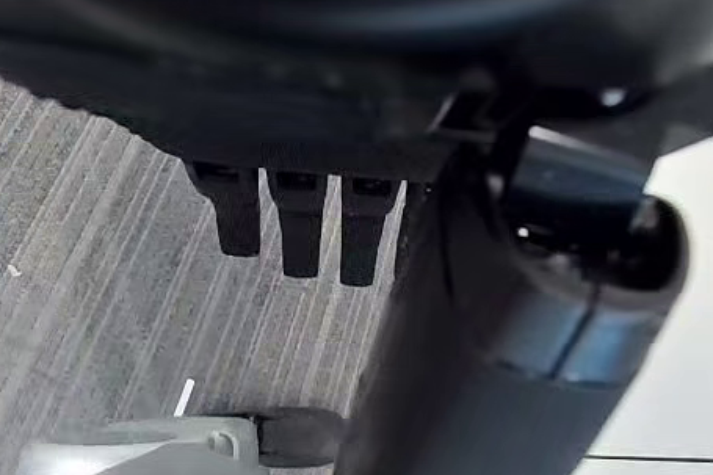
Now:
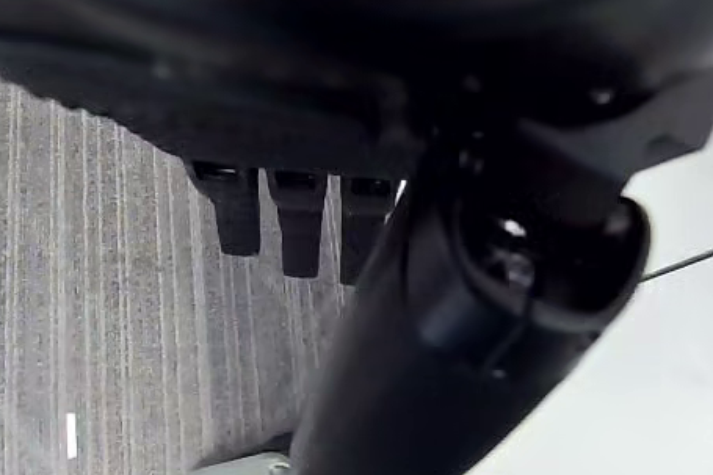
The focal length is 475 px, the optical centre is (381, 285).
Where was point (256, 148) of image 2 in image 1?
on the gripper
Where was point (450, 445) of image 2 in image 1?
on the gripper
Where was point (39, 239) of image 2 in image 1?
hidden
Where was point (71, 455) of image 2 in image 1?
[178, 417]
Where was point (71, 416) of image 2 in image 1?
[191, 382]
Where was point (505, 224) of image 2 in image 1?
on the gripper
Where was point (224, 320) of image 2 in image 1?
[341, 351]
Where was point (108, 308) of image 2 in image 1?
[255, 302]
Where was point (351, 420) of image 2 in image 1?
on the gripper
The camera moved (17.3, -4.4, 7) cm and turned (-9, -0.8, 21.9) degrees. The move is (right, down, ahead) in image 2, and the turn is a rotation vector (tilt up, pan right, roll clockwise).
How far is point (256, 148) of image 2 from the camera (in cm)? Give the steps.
In image 1: it moves with the camera, so can't triangulate
Depth by eye ≈ 6.8 cm
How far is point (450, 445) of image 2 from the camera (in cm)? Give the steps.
In image 1: it moves with the camera, so can't triangulate
Depth by eye ≈ 6.4 cm
